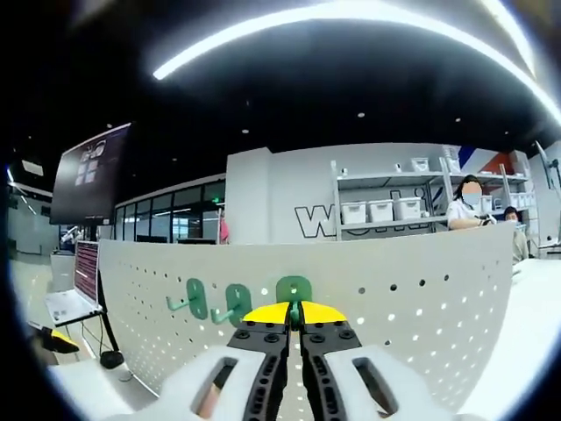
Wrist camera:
1. How far does the camera sit from the pegboard @ (422,298)? Tell me briefly.
11 centimeters or so.
2. I'd like the distance from the camera to the white wall @ (281,197). Tell me briefly.
About 279 centimeters from the camera.
3. What distance separates the dark ceiling @ (289,88) from the camera? Answer in a sentence.
The dark ceiling @ (289,88) sits about 172 centimeters away.
4. Is it the green hook @ (294,289) or pixel (353,341) that's farther from the camera? Answer in a sentence.
The green hook @ (294,289) is farther.
5. Please report the distance between the lens and pixel (340,225). Tell me briefly.
Approximately 197 centimeters.
6. camera to pixel (298,162) distance pls
Answer in a sentence.
That's 283 centimeters.
7. Pixel (298,162) to pixel (353,341), how far? Tell me briefly.
~291 centimeters
8. Which is at less depth: pixel (302,75) or pixel (336,157)? Answer in a sentence.
Pixel (302,75) is in front.
